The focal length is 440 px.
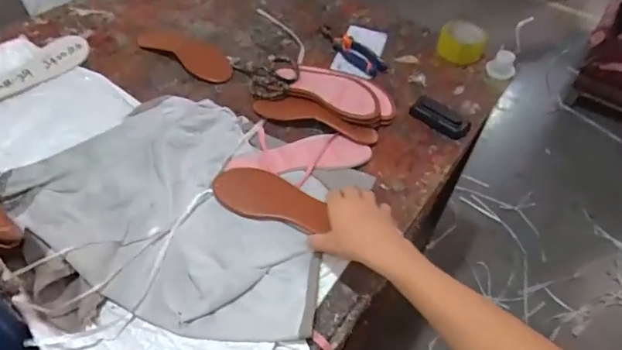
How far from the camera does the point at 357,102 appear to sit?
78.3 cm

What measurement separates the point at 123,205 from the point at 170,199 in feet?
0.217

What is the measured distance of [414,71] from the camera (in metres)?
0.939

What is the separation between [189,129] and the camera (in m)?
0.702

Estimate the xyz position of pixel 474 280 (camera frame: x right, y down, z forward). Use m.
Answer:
(0.592, 0.382, 1.583)

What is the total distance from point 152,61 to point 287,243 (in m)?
0.516

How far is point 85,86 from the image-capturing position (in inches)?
31.73

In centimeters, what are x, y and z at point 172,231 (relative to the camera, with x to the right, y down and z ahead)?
(-19.3, 7.8, 60.7)

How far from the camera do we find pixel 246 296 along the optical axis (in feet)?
1.802

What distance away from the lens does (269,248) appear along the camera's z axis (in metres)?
0.597

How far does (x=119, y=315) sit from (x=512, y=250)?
4.970ft

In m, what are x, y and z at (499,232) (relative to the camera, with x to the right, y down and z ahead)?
(0.741, 0.227, 1.720)

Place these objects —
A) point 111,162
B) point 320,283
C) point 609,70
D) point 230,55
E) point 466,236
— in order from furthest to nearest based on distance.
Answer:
1. point 609,70
2. point 466,236
3. point 230,55
4. point 111,162
5. point 320,283

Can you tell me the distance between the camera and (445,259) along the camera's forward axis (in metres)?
1.590

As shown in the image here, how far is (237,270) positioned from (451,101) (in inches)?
21.94

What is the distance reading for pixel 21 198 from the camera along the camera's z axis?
2.063 feet

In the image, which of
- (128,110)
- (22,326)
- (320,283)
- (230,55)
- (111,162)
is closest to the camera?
(22,326)

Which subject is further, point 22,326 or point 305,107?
point 305,107

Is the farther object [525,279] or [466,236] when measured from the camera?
[466,236]

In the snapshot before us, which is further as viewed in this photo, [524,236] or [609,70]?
[609,70]

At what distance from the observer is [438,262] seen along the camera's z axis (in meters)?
1.584

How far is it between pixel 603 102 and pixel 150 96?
7.733 feet

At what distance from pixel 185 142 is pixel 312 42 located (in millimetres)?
419
